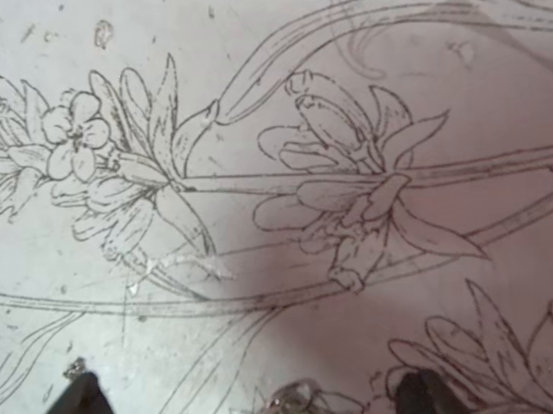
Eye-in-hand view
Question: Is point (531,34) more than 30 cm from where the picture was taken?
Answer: no

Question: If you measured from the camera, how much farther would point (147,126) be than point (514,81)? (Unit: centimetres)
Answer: 2.3 cm

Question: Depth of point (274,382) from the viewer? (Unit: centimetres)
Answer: 13.0 cm

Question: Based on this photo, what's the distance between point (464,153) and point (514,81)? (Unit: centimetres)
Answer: 1.7 cm

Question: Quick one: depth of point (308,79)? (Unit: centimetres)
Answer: 11.7 cm

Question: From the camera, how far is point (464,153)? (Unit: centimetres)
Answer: 11.1 cm

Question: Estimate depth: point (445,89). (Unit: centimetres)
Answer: 11.0 cm

